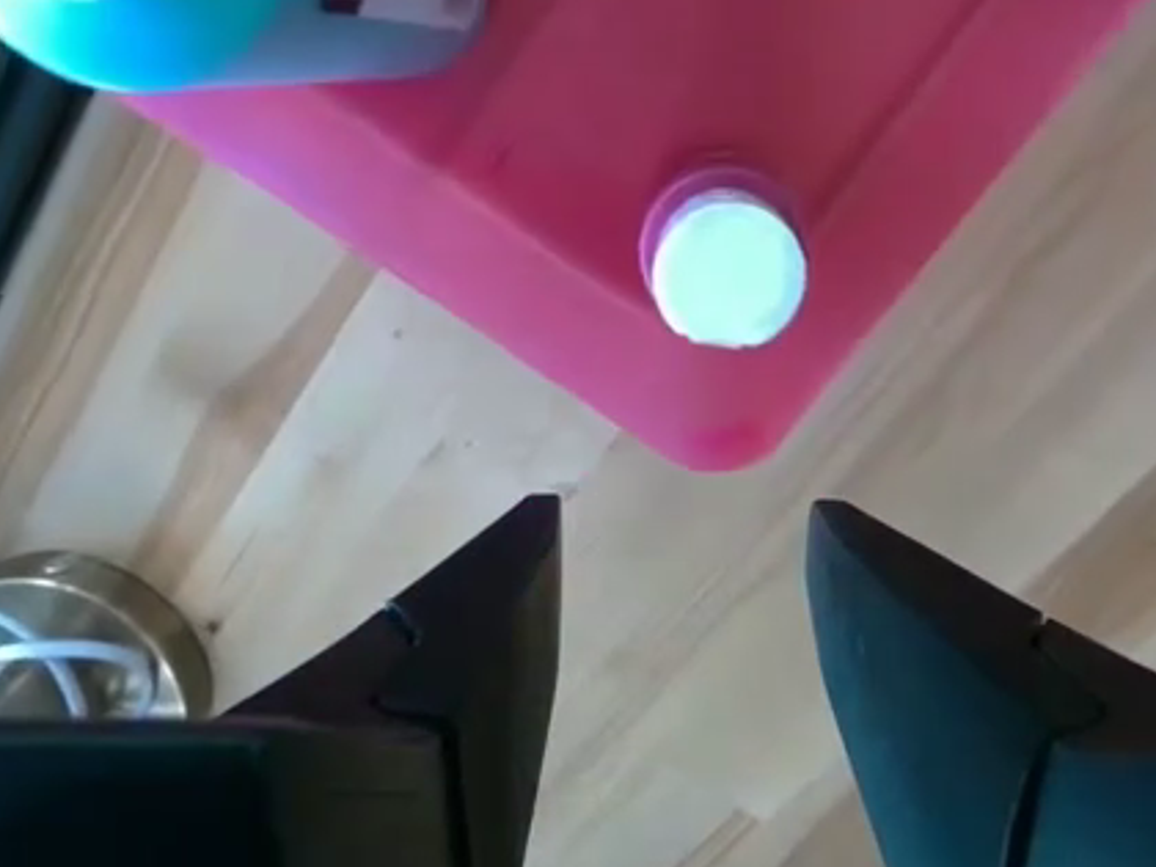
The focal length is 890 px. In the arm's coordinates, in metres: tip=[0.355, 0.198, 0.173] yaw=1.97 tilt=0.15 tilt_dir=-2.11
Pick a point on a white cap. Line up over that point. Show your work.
White cap: pixel (725, 271)
Going straight down, the gripper lands at: (690, 380)
Offset right in the picture ≈ 0.006 m
Offset up in the picture ≈ 0.030 m
Picture right, in the arm's axes = (cos(yaw), sin(yaw)) = (cos(1.97), sin(1.97)) = (-0.389, 0.921)
Picture up, in the arm's axes = (-sin(yaw), cos(yaw)) = (-0.921, -0.389)
Move = offset right × picture right + offset up × picture up = 0.006 × (-0.389, 0.921) + 0.030 × (-0.921, -0.389) = (-0.030, -0.006) m
New position = tip + move = (0.355, 0.198) + (-0.030, -0.006) = (0.325, 0.192) m
Distance to move = √((-0.030)² + (-0.006)²) = 0.031 m
Lined up to begin with (within 0.02 m)? 0.031 ≥ 0.02, so no
